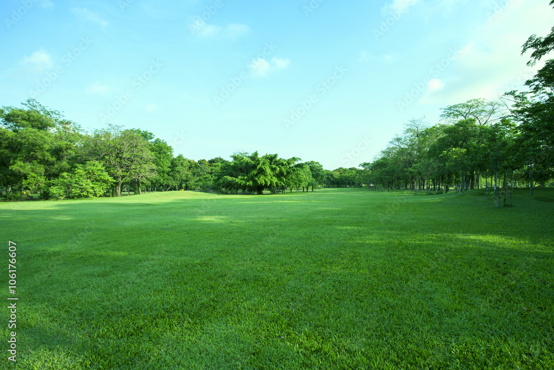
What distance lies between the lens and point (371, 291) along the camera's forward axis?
10.6 ft

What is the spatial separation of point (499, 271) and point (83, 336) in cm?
617

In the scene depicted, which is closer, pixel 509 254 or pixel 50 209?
pixel 509 254

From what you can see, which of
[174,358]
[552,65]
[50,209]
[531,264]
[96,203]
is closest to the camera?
[174,358]

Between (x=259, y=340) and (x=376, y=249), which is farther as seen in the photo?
(x=376, y=249)

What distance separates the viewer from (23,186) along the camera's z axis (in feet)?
90.8

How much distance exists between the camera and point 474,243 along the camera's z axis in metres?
5.55

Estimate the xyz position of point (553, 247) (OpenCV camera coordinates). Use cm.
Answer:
(648, 145, 512)

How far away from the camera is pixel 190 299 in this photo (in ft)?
10.3

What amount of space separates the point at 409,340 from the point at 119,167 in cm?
4308

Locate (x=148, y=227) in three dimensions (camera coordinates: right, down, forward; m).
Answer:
(-4.91, 1.63, 8.34)

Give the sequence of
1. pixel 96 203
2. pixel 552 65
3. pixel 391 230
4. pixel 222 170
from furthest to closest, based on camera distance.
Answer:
pixel 222 170 > pixel 96 203 > pixel 552 65 > pixel 391 230

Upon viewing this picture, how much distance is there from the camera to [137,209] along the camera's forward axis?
1548cm

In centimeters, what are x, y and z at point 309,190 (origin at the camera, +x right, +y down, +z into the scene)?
(1108, 189, 7481)

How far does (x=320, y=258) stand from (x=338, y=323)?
222 cm

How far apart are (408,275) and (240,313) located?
9.38 feet

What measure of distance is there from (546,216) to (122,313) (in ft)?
48.5

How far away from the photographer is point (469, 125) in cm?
2748

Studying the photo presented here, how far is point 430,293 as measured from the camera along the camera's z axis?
3141 millimetres

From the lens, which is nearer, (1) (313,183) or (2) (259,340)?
(2) (259,340)

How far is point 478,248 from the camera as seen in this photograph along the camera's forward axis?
5168mm

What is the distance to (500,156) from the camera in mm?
15609

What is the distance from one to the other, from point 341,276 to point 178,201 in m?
23.0
